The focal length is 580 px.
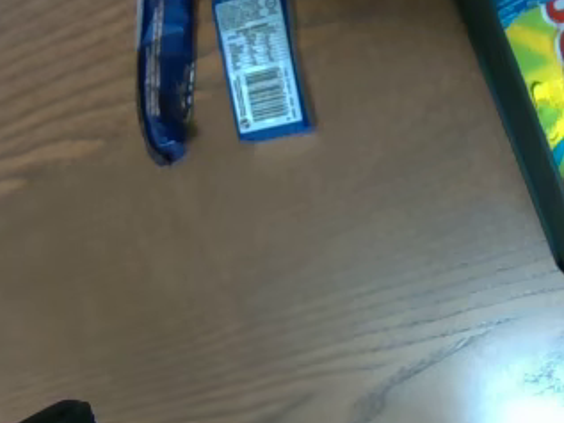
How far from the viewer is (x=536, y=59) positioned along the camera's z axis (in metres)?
0.277

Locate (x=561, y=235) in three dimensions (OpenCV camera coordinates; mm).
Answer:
(127, 11, 249)

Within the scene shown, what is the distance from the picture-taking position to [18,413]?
39.7 centimetres

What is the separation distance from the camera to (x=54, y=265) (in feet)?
1.244

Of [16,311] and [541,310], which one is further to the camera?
[16,311]

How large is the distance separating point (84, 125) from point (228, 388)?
0.180 m

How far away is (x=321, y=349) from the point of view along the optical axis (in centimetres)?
33.1

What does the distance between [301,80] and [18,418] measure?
28.7cm

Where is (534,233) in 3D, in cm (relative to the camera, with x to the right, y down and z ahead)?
(13.3, 1.2, 29.0)

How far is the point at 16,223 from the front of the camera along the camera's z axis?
0.385 m

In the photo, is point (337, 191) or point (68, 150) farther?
point (68, 150)

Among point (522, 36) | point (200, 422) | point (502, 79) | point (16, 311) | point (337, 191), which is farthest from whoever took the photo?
point (16, 311)

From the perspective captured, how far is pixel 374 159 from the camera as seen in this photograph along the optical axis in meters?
0.313

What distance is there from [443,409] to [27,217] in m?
0.278

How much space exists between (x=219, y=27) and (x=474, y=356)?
0.730 feet

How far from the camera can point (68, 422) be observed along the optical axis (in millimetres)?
92

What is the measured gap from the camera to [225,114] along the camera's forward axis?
338 mm

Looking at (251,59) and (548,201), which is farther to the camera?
(251,59)

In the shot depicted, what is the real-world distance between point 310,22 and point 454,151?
10.6cm

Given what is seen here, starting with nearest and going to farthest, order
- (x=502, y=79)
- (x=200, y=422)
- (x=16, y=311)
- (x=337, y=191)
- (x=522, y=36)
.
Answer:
(x=502, y=79) → (x=522, y=36) → (x=337, y=191) → (x=200, y=422) → (x=16, y=311)

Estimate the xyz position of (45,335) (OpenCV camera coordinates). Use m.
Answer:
(-0.148, 0.079, 0.385)

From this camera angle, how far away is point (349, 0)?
12.26 inches

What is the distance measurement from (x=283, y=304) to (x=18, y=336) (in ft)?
0.590
